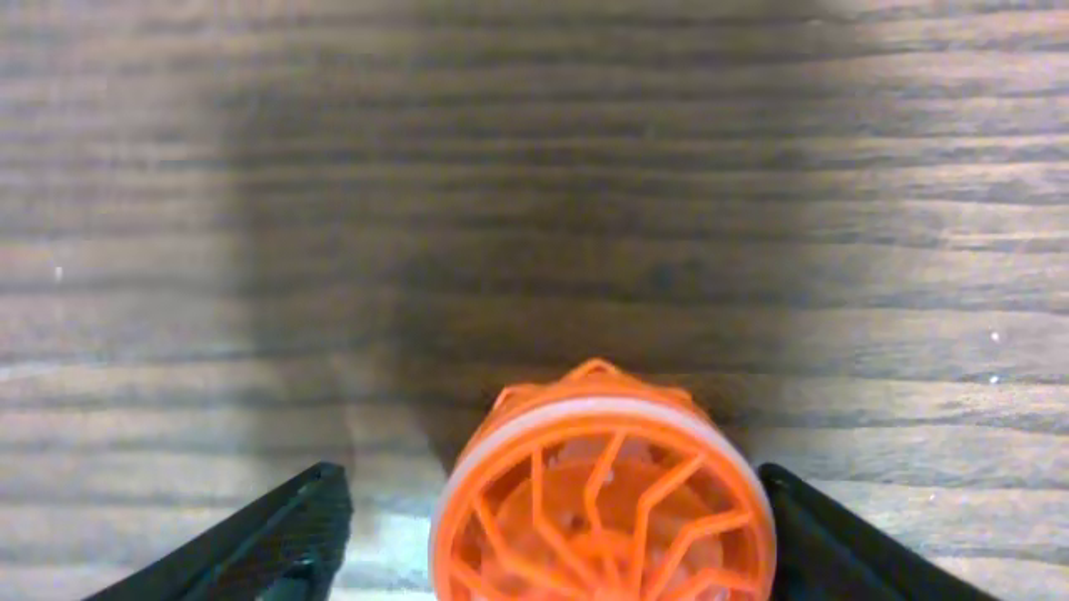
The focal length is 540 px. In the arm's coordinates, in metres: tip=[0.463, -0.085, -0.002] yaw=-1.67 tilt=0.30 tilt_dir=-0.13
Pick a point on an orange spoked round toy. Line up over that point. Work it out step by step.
Orange spoked round toy: pixel (605, 511)
Where the gripper would land: (532, 492)
Error right in the picture ≈ 0.010 m
Error up in the picture ≈ 0.006 m (measured parallel to the ground, though from here the point appears below the landing spot)
Picture right, in the arm's axes = (cos(yaw), sin(yaw)) = (cos(-1.67), sin(-1.67)) = (-0.099, -0.995)
Picture up, in the arm's axes = (-sin(yaw), cos(yaw)) = (0.995, -0.099)
Move = error right * picture right + error up * picture up = 0.010 * (-0.099, -0.995) + 0.006 * (0.995, -0.099) = (0.005, -0.011) m
Target = tip + move = (0.463, -0.085) + (0.005, -0.011) = (0.468, -0.096) m
Distance to move = sqrt(0.005^2 + (-0.011)^2) = 0.012 m
Lined up to begin with (within 0.02 m)? 0.012 < 0.02, so yes
